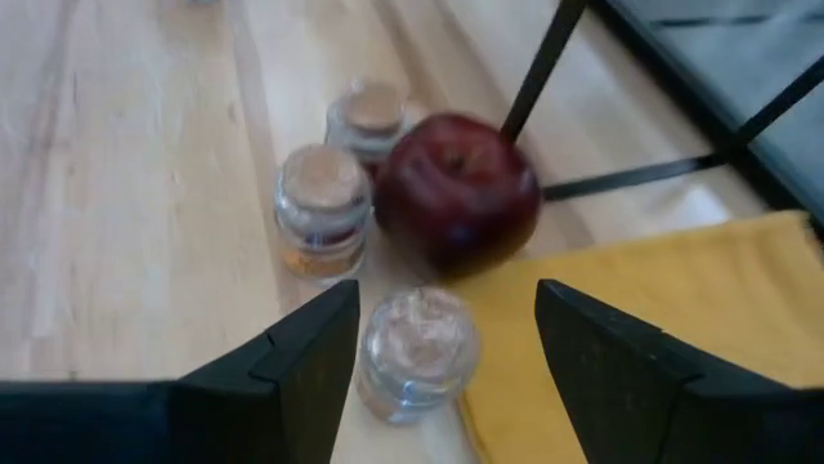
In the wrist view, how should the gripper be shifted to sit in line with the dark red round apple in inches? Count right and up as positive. [0.3, 0.6]
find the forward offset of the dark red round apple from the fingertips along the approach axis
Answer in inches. 2.0
